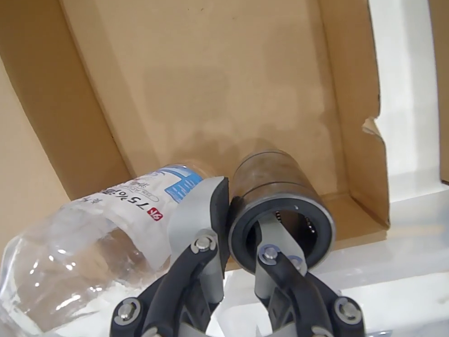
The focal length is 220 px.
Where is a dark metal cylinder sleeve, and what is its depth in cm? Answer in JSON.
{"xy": [267, 182], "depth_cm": 12.1}
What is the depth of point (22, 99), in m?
0.14
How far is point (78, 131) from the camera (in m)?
0.17
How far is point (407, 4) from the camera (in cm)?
15.0
